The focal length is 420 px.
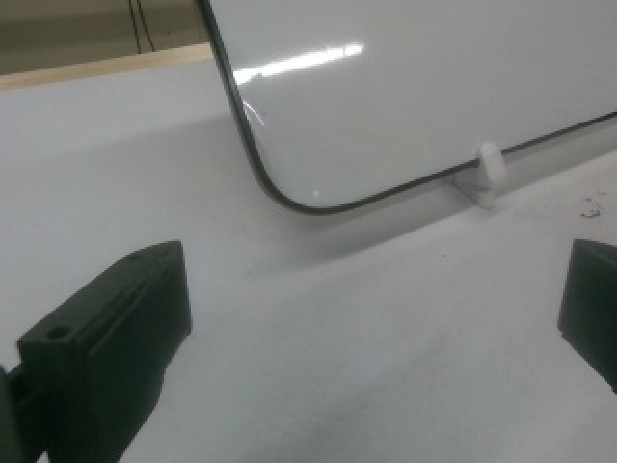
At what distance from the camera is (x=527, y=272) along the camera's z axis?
19.6cm

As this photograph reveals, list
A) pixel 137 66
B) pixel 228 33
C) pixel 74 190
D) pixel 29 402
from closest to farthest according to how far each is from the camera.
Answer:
pixel 29 402 < pixel 228 33 < pixel 74 190 < pixel 137 66

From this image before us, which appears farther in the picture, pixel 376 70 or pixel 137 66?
pixel 137 66

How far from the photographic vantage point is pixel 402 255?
20.8 cm

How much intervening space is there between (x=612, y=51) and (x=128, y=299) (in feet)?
0.992

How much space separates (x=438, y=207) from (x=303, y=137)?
92 millimetres

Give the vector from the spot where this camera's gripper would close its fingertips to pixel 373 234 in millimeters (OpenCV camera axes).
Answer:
(18, -6, 107)

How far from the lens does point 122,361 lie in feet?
0.225

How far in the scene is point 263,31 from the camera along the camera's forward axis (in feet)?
0.598

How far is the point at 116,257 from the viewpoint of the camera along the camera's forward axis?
21.5 cm

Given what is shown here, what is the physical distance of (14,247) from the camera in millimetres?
222

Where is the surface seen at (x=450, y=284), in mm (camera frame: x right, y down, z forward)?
(67, 25, 194)

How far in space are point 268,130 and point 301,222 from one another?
60mm

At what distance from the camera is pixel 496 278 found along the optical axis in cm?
19.5

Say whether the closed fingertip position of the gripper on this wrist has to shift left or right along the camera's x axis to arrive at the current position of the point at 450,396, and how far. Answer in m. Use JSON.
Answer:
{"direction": "right", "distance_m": 0.038}

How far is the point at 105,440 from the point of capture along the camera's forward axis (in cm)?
6.4

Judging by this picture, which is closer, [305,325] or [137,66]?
[305,325]

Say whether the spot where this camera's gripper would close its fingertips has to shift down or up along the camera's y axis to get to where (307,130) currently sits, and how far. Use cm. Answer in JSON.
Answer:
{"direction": "up", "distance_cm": 5.3}

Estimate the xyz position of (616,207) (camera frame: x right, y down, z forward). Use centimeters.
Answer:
(17.5, -1.4, 22.6)

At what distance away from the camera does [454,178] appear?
24.2 centimetres

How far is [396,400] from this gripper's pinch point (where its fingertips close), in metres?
0.074

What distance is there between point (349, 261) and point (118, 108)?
224mm

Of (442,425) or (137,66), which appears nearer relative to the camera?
(442,425)

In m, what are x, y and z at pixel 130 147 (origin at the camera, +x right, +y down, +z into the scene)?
(-0.117, -0.055, 0.283)

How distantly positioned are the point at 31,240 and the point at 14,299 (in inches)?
1.54

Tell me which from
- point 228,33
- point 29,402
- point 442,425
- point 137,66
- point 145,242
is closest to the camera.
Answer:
point 29,402

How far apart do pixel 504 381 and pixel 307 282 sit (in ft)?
0.306
